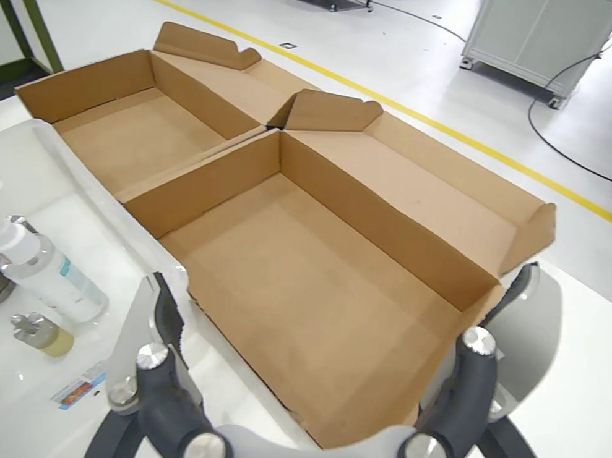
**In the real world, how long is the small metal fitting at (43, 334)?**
around 0.057 meters

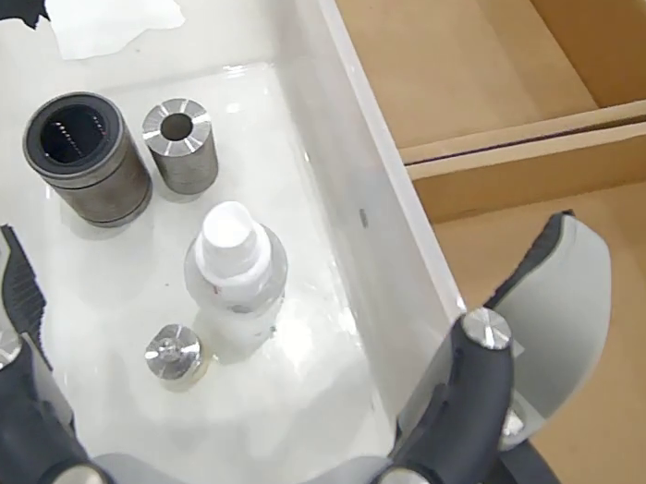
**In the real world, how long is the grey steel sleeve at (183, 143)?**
around 0.058 meters

